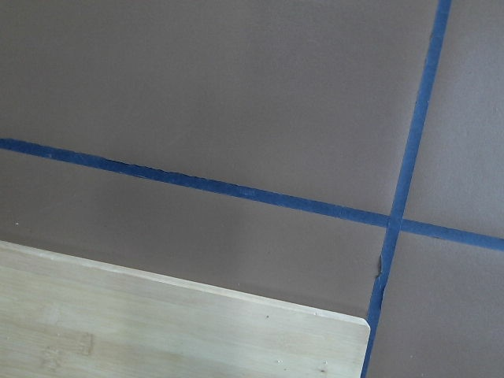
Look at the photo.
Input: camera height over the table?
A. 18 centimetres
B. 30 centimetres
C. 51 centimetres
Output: B
